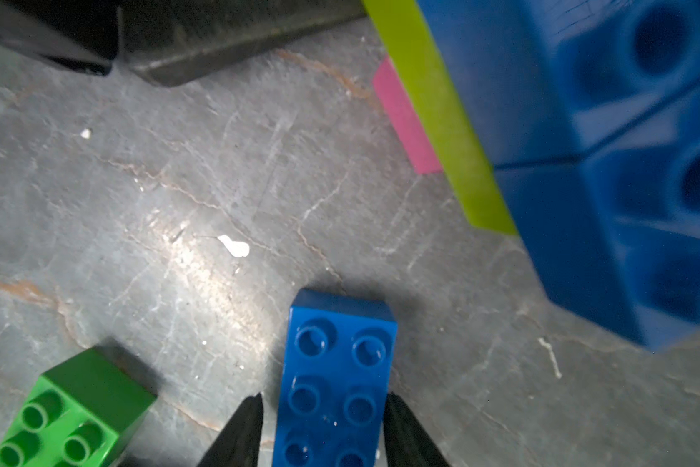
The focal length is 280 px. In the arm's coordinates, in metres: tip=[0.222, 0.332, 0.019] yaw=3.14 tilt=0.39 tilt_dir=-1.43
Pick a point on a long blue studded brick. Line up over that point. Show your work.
Long blue studded brick: at (340, 347)
Where the gripper would land: (325, 410)
Error right in the picture ≈ 0.005 m
Error up in the picture ≈ 0.026 m
Picture right, in the arm's axes = (cos(yaw), sin(yaw)) = (cos(3.14), sin(3.14)) = (-1.000, 0.002)
Picture up, in the arm's axes = (-sin(yaw), cos(yaw)) = (-0.002, -1.000)
Move = error right × picture right + error up × picture up = 0.005 × (-1.000, 0.002) + 0.026 × (-0.002, -1.000) = (-0.005, -0.026) m
Goal = tip + move = (0.222, 0.332) + (-0.005, -0.026) = (0.217, 0.306) m
Distance to move = √((-0.005)² + (-0.026)²) = 0.026 m
Lined up before the move (within 0.02 m)? 0.026 ≥ 0.02, so no
